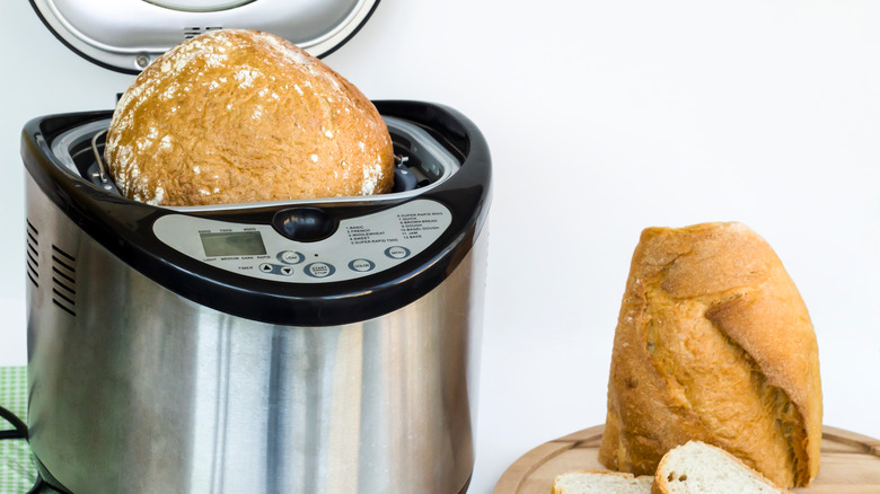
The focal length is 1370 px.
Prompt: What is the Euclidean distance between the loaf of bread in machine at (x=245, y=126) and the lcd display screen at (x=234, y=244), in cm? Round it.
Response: approx. 9 centimeters

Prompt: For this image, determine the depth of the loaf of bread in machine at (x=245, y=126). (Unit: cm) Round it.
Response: approx. 81 centimeters

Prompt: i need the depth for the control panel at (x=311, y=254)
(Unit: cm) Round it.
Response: approx. 75 centimeters

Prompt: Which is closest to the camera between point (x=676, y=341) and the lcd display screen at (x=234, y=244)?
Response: the lcd display screen at (x=234, y=244)

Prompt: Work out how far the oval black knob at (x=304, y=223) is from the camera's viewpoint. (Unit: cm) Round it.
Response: approx. 78 centimeters

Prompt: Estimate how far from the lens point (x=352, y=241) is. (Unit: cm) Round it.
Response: approx. 76 centimeters

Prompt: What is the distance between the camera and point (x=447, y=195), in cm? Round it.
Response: approx. 82 centimeters

